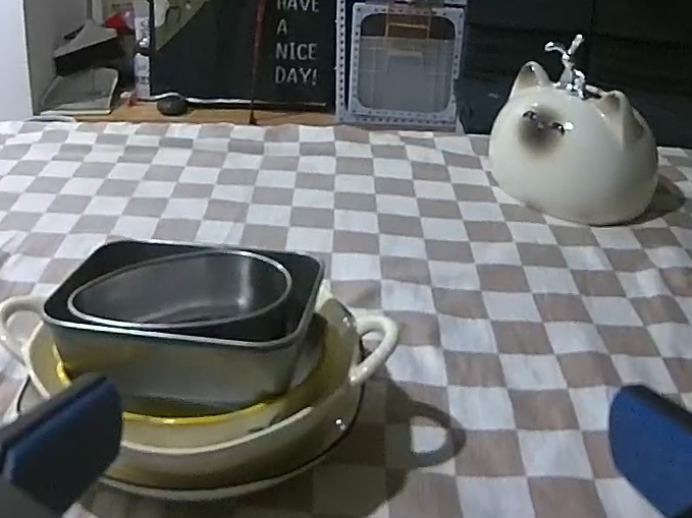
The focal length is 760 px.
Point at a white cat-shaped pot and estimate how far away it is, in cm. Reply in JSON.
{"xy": [569, 150], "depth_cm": 66.0}
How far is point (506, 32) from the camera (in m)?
2.171
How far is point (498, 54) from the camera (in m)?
2.201
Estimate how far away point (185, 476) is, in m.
0.341
